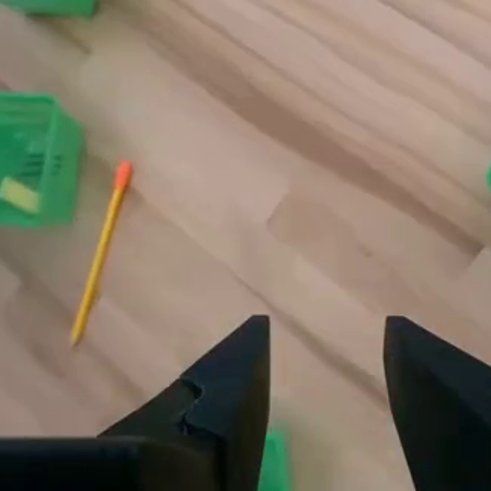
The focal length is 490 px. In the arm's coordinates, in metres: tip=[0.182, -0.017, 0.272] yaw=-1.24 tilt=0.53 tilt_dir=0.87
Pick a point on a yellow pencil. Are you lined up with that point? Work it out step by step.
Yellow pencil: pixel (124, 174)
Going straight down, the gripper lands at: (402, 305)
Offset right in the image: about -0.243 m
Offset up in the image: about 0.116 m
Image right, in the arm's axes = (cos(yaw), sin(yaw)) = (cos(-1.24), sin(-1.24)) = (0.325, -0.946)
Image up, in the arm's axes = (-sin(yaw), cos(yaw)) = (0.946, 0.325)
Move = offset right * image right + offset up * image up = -0.243 * (0.325, -0.946) + 0.116 * (0.946, 0.325) = (0.031, 0.268) m
Target = tip + move = (0.182, -0.017) + (0.031, 0.268) = (0.213, 0.251) m
Distance to move = sqrt(0.031^2 + 0.268^2) = 0.270 m
Lined up (within 0.02 m)? 0.270 >= 0.02, so no
